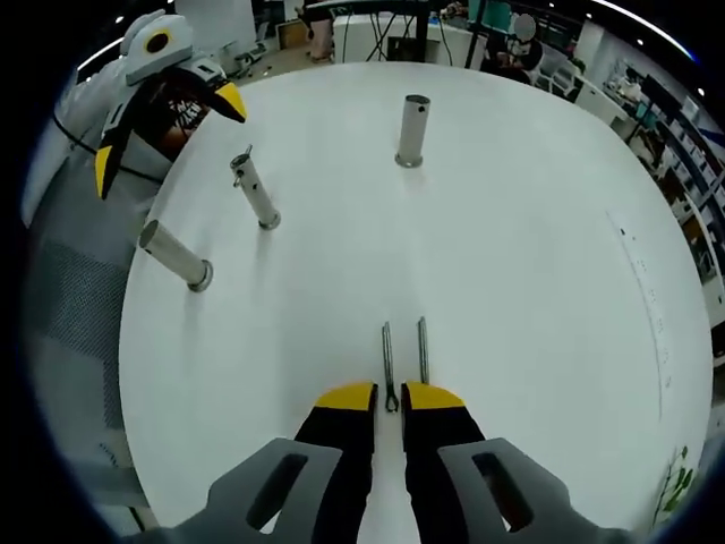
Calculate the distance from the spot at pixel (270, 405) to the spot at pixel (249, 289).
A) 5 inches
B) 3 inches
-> B) 3 inches
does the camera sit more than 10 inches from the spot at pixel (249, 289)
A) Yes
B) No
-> B) No
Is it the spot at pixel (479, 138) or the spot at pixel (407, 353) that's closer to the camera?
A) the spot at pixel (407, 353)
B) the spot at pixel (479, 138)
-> A) the spot at pixel (407, 353)
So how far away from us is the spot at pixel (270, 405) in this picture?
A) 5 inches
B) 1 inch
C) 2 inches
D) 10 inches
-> A) 5 inches
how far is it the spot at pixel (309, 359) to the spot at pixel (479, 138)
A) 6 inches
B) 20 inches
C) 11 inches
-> C) 11 inches
